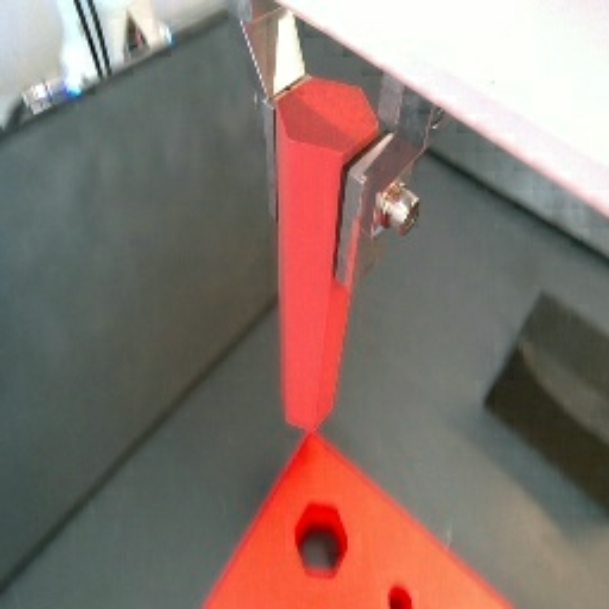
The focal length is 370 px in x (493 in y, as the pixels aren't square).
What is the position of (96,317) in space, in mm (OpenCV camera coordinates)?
(-170, 7, 313)

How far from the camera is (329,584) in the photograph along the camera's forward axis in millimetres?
238

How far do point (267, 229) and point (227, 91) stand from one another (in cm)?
11.1

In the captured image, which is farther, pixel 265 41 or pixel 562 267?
pixel 562 267

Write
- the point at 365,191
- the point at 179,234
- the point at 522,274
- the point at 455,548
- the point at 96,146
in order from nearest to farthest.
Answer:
the point at 365,191
the point at 455,548
the point at 96,146
the point at 179,234
the point at 522,274

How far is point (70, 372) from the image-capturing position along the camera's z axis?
0.303 m

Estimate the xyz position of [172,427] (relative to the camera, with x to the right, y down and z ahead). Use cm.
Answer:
(-11.6, 8.3, 34.4)

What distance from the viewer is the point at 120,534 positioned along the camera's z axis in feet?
0.987

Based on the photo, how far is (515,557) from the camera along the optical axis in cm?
28.8

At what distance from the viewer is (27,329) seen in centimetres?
28.7

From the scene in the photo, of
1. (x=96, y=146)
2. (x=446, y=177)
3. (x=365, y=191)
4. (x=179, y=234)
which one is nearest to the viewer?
(x=365, y=191)

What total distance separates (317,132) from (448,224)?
39.6cm

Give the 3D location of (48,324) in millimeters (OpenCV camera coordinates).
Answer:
(-198, 11, 295)

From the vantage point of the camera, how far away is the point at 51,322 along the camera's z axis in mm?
296

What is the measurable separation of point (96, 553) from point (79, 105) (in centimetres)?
27.3

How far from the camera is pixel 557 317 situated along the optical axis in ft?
1.182

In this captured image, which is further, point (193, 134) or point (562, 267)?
point (562, 267)

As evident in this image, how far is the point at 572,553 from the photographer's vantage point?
11.37 inches

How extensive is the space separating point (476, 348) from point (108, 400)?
0.353 metres

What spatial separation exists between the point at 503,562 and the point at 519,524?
0.029 meters

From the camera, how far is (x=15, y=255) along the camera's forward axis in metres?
0.283

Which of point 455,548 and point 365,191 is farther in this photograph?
point 455,548

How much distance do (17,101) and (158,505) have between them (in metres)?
0.490
